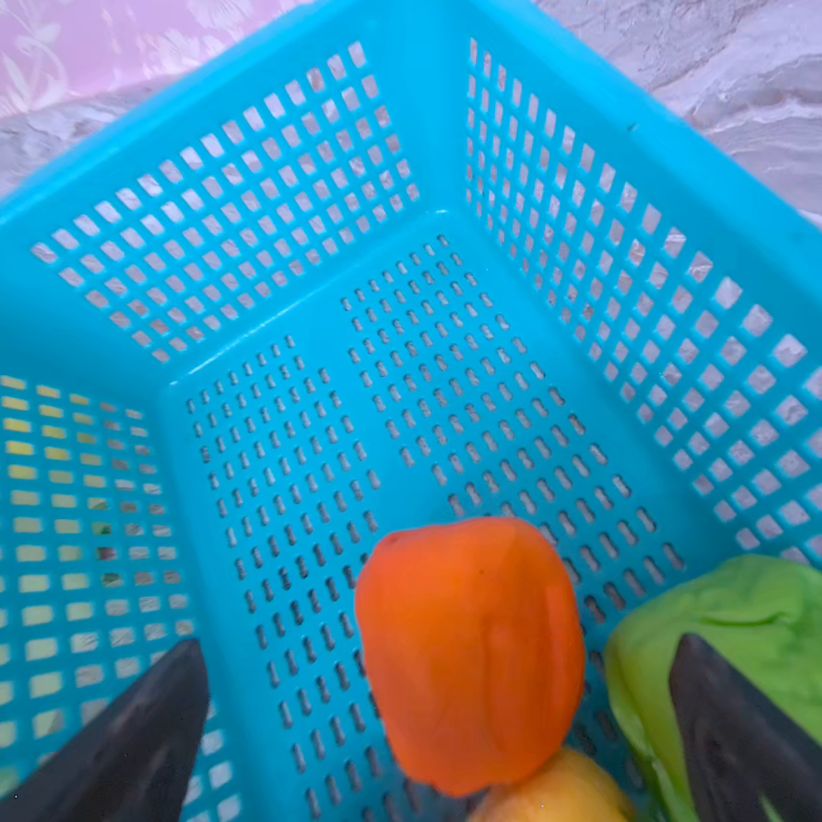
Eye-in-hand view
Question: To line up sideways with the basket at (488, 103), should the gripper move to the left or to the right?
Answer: right

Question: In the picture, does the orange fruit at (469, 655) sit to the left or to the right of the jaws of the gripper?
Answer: right

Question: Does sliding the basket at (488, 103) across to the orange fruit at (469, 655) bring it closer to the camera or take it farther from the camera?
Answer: closer

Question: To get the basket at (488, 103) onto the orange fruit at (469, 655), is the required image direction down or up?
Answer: down

